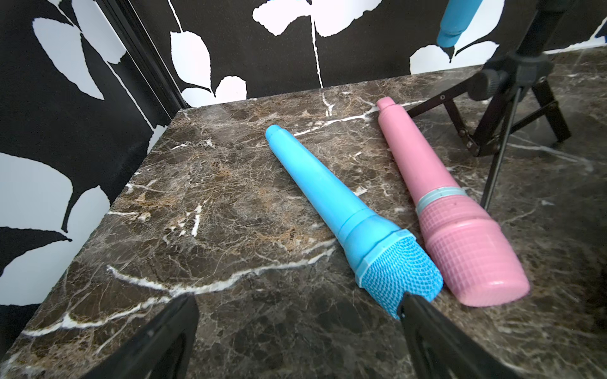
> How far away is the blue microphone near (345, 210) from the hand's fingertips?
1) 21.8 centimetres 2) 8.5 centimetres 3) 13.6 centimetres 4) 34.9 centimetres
2
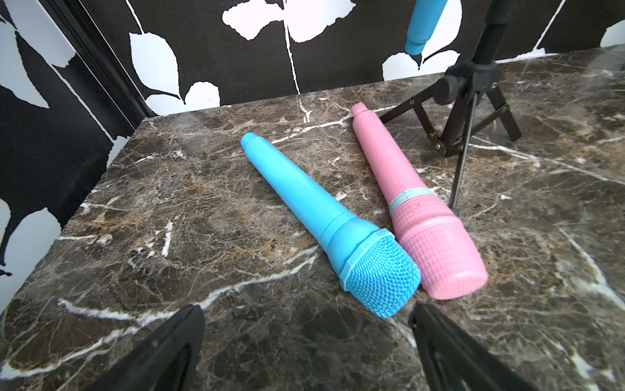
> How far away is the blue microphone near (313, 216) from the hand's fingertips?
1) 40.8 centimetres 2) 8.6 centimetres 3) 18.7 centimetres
2
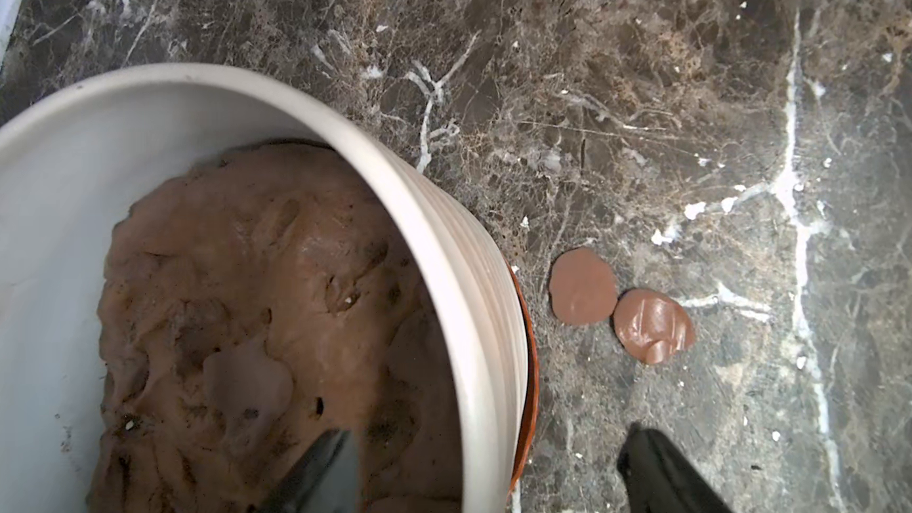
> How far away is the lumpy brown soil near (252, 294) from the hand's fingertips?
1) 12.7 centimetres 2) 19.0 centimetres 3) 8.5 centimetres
1
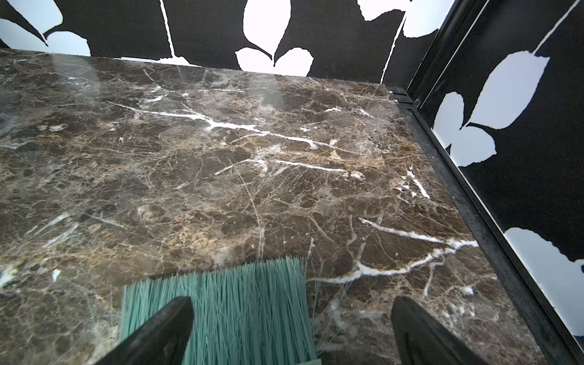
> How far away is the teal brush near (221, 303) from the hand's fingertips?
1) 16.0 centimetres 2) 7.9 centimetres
2
